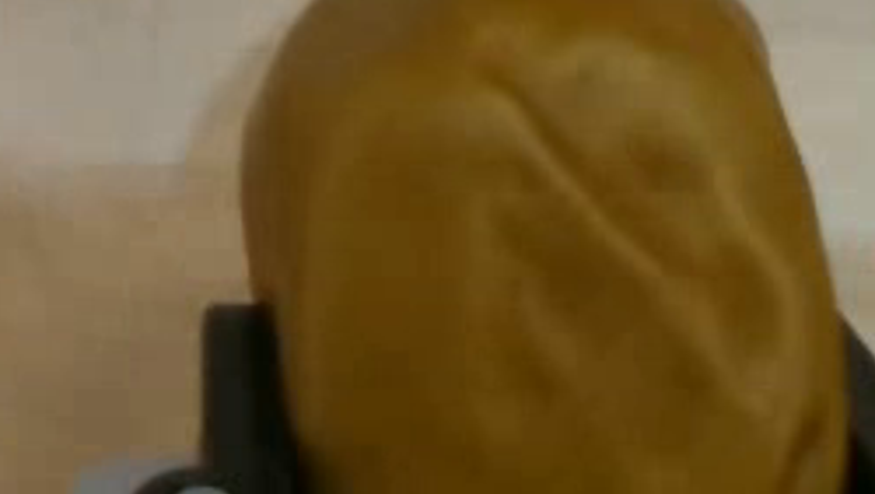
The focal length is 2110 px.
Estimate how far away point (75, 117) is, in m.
0.28
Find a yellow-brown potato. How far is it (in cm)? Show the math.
Location: (551, 303)
Endpoints: (288, 396), (828, 261)
Size in pixels = √((828 - 288)² + (396 - 261)²) = 557 px
Actual size ≈ 4.0 cm
Distance = focal length · actual size / size in pixels = 2110 · 4.0 / 557 = 15.2 cm
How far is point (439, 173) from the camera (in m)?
0.15
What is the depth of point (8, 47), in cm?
28.7
